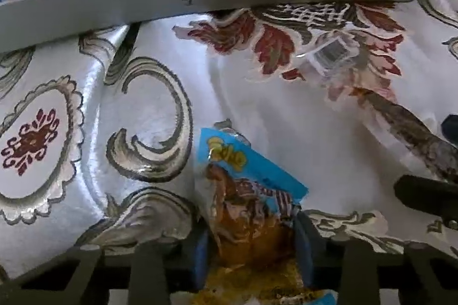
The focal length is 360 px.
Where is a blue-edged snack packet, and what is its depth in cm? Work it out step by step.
Pixel: (249, 200)
Endpoints: (197, 193), (296, 213)
Span in pixels = √((296 - 197)² + (213 - 193)²) = 101 px
Actual span ≈ 4.1 cm
Distance from the camera = focal length × actual span / span in pixels = 360 × 4.1 / 101 = 14.6 cm
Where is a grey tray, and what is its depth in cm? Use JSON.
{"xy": [95, 4], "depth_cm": 17.0}
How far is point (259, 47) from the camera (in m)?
0.196
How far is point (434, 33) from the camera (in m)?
0.224
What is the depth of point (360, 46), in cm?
19.9
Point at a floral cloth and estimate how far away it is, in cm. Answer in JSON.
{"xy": [15, 159], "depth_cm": 13.5}
